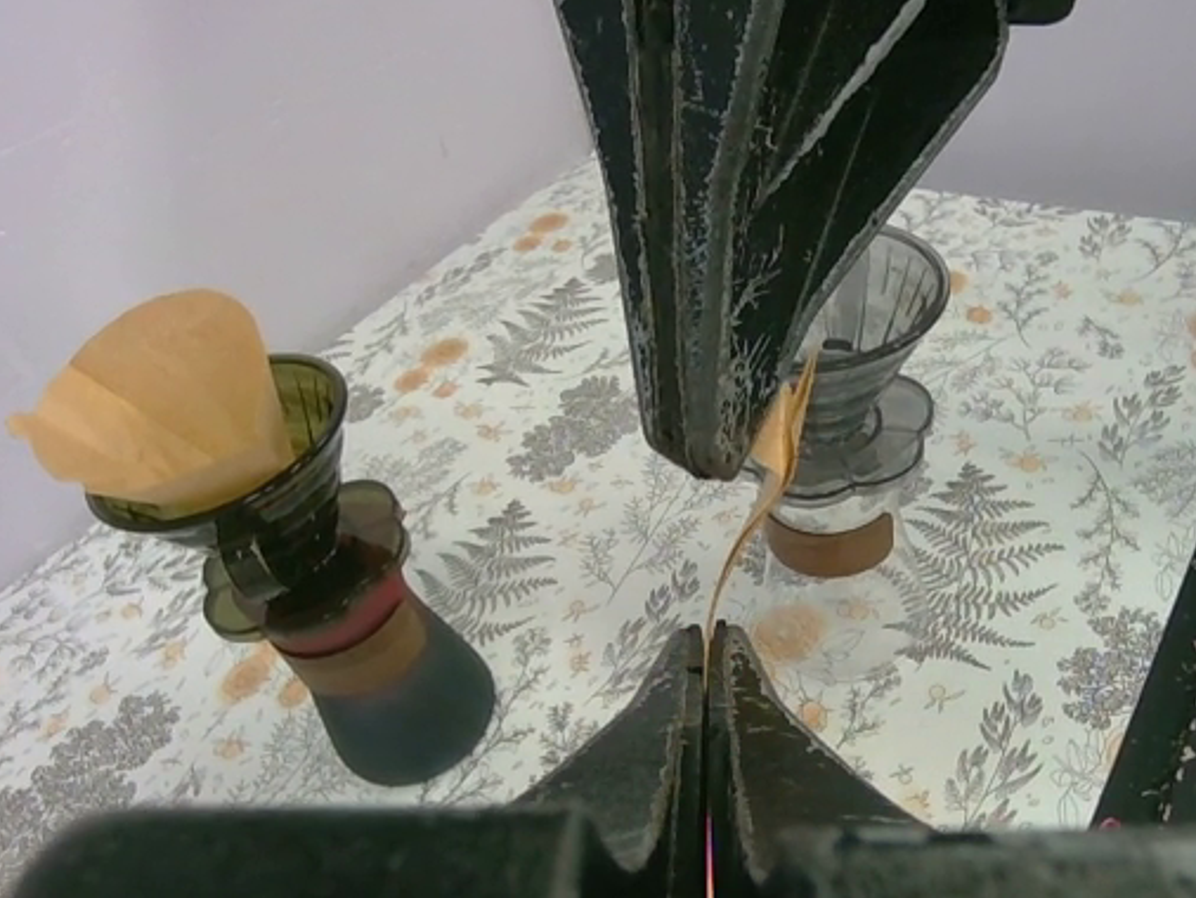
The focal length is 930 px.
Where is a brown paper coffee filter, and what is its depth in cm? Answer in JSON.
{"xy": [161, 417], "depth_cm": 33.7}
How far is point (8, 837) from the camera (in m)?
0.50
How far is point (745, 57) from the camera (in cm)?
10.3
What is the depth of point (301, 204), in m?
0.77
